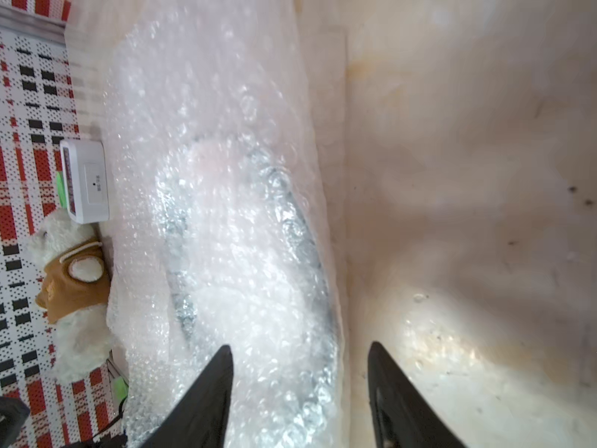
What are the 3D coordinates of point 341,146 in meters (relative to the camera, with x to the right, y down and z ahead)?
(0.022, -0.037, 0.128)

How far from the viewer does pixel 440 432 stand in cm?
5.9

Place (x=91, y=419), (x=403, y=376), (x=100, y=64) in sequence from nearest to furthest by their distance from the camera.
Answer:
(x=403, y=376) < (x=100, y=64) < (x=91, y=419)

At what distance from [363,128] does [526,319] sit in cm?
9.5

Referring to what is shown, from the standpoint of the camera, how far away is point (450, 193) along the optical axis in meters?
0.102

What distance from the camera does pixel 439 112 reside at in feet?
0.330

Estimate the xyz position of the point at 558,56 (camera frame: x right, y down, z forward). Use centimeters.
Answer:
(8.1, -4.9, 7.9)

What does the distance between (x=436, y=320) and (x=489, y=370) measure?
2.3cm

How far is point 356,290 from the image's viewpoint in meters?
0.133

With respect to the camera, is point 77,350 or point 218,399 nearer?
point 218,399

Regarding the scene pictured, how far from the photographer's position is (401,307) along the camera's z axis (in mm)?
120

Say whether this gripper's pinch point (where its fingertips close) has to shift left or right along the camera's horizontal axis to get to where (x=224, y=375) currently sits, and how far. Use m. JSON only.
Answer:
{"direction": "left", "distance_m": 0.025}

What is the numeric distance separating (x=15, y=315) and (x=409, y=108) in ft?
2.706

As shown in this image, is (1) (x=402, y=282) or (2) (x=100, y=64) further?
(2) (x=100, y=64)

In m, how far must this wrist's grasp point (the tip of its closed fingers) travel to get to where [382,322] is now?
0.053

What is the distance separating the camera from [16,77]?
538 mm

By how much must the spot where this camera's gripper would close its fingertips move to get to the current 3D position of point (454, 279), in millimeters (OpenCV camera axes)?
(65, -28, 9)

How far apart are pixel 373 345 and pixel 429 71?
0.103m

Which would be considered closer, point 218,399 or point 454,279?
point 218,399

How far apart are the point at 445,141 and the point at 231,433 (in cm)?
20.2

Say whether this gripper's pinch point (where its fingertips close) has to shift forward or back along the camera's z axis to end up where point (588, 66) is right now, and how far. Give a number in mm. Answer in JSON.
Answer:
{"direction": "back", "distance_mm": 20}

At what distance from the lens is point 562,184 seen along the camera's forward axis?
8.2cm

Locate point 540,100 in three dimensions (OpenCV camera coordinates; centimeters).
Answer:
(7.9, -3.7, 8.3)

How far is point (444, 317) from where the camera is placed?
10.9 cm

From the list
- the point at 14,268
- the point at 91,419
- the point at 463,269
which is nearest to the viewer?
the point at 463,269

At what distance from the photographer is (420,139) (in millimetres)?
106

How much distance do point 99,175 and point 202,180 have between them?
43.6 cm
